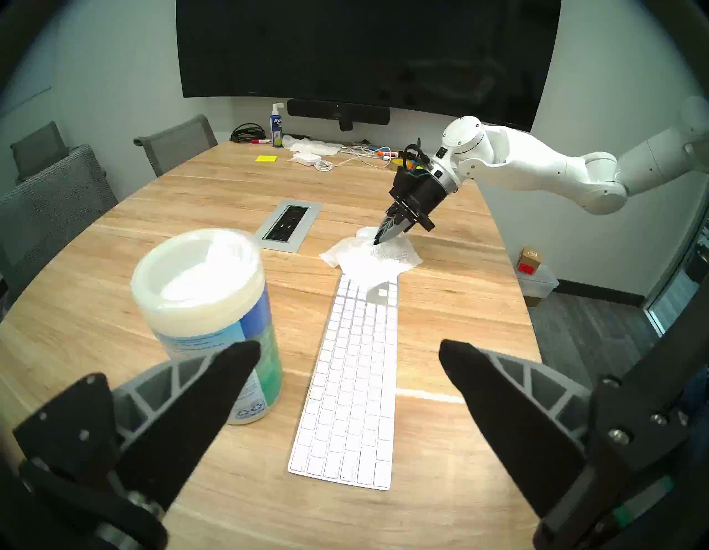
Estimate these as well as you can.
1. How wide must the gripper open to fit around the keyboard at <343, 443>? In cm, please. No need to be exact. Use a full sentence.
The breadth of the keyboard at <343, 443> is about 12 centimetres.
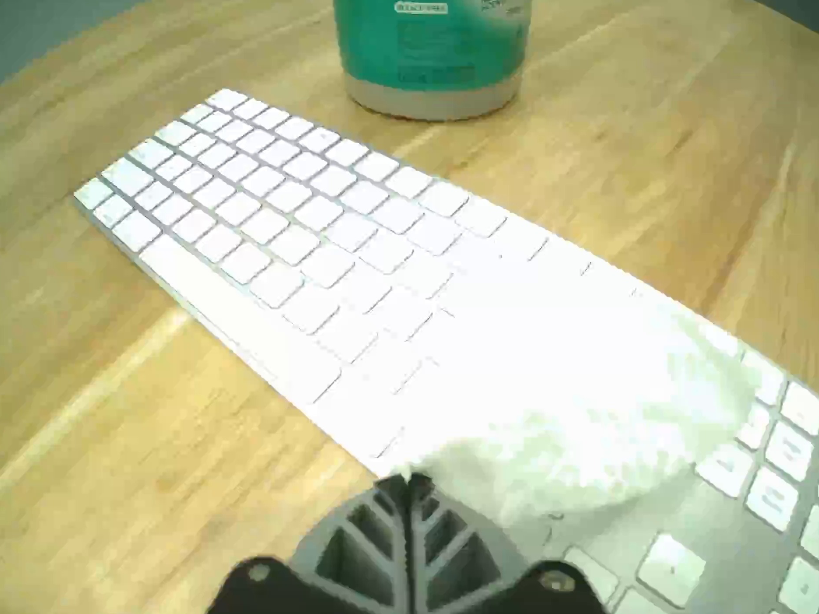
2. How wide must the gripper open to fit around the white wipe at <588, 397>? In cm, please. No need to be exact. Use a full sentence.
The breadth of the white wipe at <588, 397> is about 8 centimetres.
